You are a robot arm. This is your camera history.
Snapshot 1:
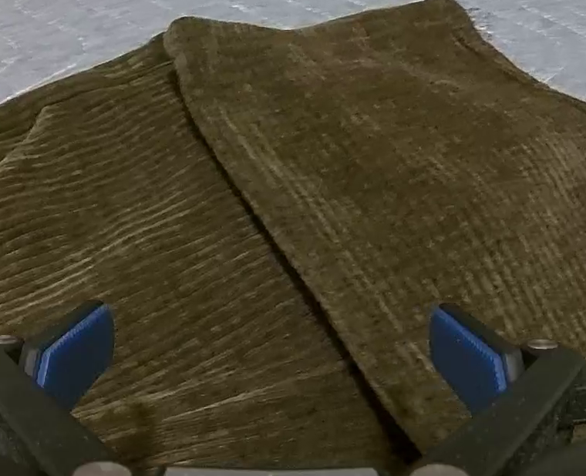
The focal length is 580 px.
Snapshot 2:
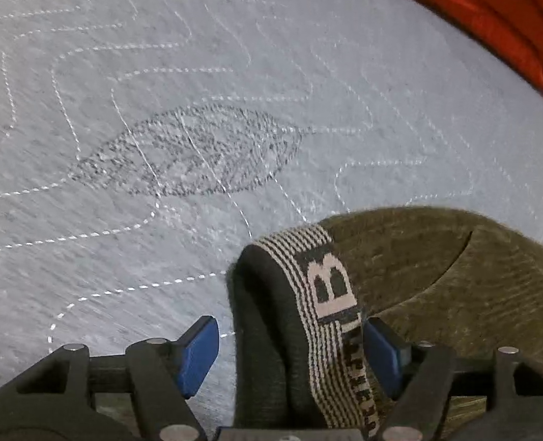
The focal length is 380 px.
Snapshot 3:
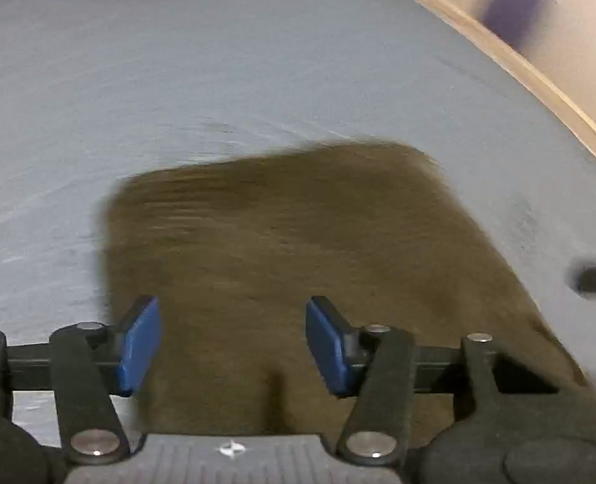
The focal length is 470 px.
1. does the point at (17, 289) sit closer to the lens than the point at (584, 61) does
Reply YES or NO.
YES
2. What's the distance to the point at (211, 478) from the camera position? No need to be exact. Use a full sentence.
The point at (211, 478) is at a depth of 6 cm.
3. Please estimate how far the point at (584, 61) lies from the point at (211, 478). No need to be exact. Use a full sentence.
In the real scene, the point at (584, 61) and the point at (211, 478) are separated by 156 cm, point to point.
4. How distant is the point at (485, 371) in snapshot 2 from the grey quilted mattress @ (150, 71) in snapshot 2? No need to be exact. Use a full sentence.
The 3D distance between the grey quilted mattress @ (150, 71) in snapshot 2 and the point at (485, 371) in snapshot 2 comes to 26 cm.
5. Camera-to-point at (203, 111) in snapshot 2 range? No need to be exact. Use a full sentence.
As far as I can tell, the point at (203, 111) in snapshot 2 is 25 cm from the camera.
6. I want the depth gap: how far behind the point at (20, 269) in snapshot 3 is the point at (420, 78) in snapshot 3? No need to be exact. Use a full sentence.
The front-to-back separation from the point at (20, 269) in snapshot 3 back to the point at (420, 78) in snapshot 3 is 53 cm.
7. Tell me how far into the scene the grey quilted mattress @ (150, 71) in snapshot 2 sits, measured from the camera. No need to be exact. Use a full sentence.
The scene depth at the grey quilted mattress @ (150, 71) in snapshot 2 is 25 cm.
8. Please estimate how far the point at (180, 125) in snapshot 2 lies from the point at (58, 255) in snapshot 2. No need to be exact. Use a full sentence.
The direct distance between the point at (180, 125) in snapshot 2 and the point at (58, 255) in snapshot 2 works out to 11 cm.
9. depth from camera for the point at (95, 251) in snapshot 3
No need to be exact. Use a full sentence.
The photo places the point at (95, 251) in snapshot 3 at a depth of 31 cm.
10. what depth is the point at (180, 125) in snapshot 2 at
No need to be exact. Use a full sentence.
The camera's distance to the point at (180, 125) in snapshot 2 comes out to 23 cm.
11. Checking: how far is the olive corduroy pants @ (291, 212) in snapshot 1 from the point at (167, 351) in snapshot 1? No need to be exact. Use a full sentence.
The distance from the olive corduroy pants @ (291, 212) in snapshot 1 to the point at (167, 351) in snapshot 1 is 9 cm.
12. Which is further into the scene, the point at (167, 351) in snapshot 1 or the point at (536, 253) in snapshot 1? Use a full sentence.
Depth comparison of the point at (167, 351) in snapshot 1 and the point at (536, 253) in snapshot 1: the farther is the point at (536, 253) in snapshot 1.
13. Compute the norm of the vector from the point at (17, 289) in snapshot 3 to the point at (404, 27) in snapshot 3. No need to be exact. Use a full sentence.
The 3D distance between the point at (17, 289) in snapshot 3 and the point at (404, 27) in snapshot 3 comes to 101 cm.
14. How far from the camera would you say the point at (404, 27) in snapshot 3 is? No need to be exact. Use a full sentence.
The distance between the lens and the point at (404, 27) in snapshot 3 is 100 cm.
